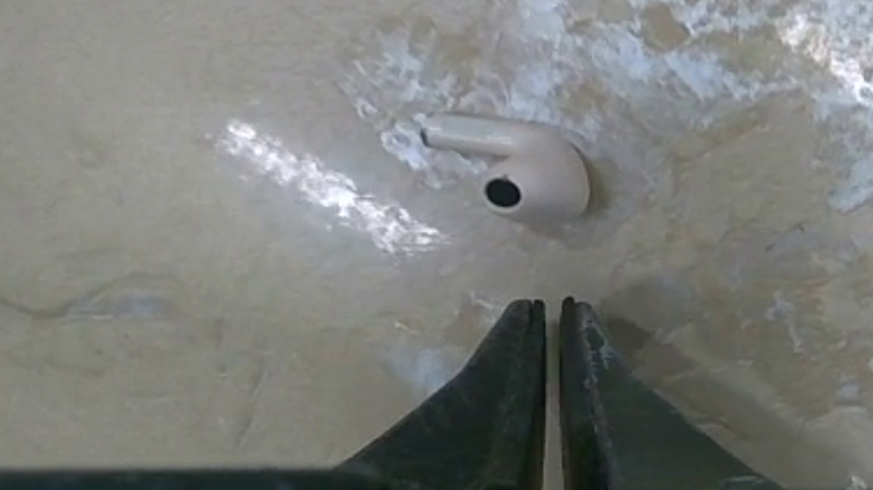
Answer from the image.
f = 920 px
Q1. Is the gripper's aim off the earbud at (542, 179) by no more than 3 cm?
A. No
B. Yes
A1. B. Yes

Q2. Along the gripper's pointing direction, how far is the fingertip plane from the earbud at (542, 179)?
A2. 15 mm

